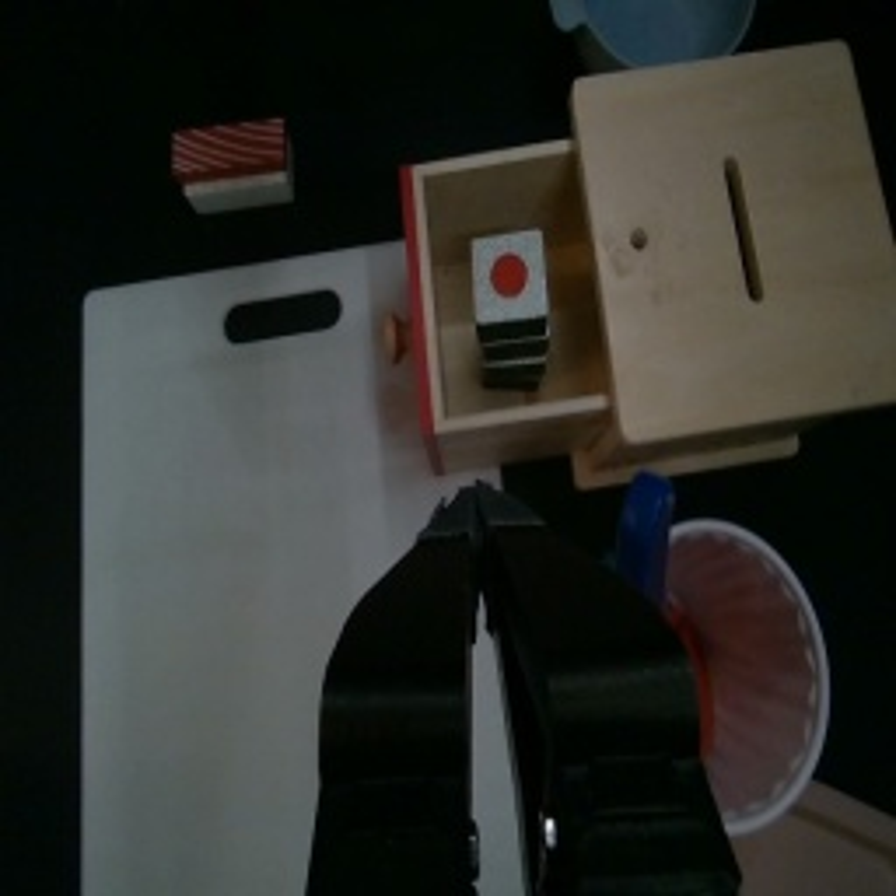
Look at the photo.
* **the small red-striped toy @ 232,155 actual length:** 0.072m
* **est. distance the small red-striped toy @ 232,155 to the sushi roll @ 509,302:** 0.202m
* **the sushi roll @ 509,302/the small red-striped toy @ 232,155 closer to camera:** the sushi roll
